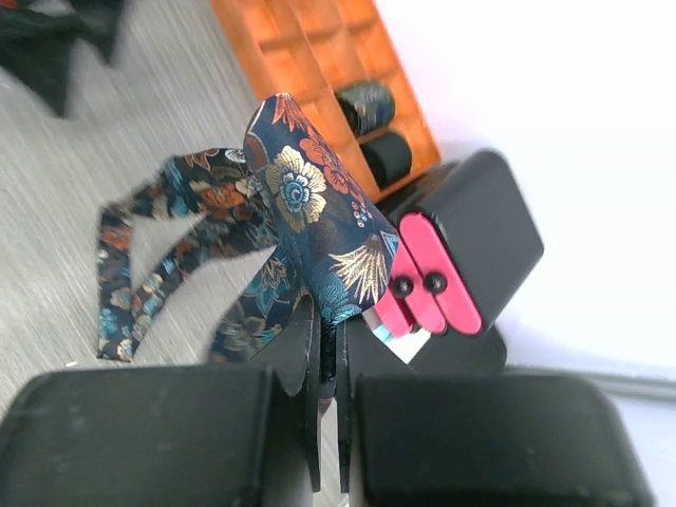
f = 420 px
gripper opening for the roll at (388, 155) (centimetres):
6.9
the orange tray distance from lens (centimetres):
59.5
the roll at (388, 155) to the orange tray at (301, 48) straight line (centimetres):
19.9
